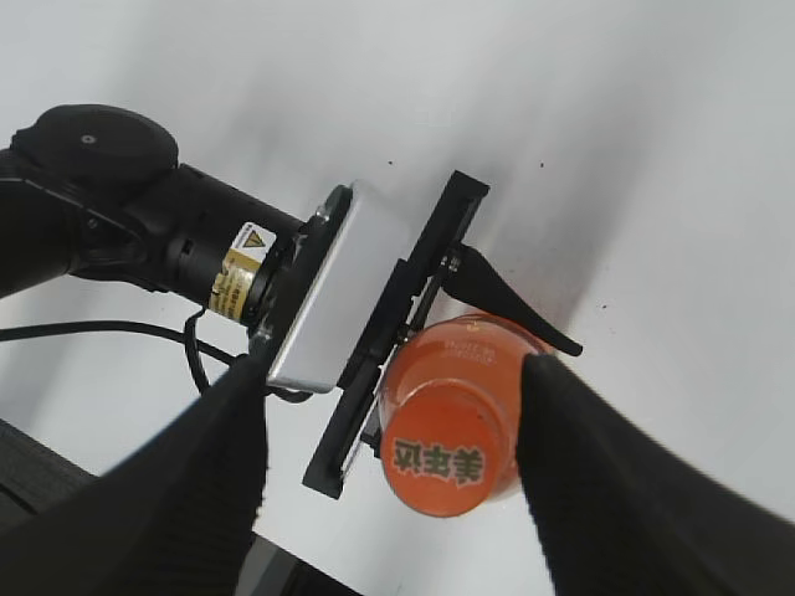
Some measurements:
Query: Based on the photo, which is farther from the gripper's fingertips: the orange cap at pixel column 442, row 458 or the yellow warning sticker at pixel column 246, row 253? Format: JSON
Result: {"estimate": "yellow warning sticker"}
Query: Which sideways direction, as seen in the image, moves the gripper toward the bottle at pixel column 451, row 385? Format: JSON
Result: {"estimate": "right"}
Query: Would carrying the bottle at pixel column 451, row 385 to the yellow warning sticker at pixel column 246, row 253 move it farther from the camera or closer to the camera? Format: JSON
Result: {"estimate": "farther"}
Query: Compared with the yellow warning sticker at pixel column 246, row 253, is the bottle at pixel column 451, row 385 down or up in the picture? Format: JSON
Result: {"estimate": "down"}
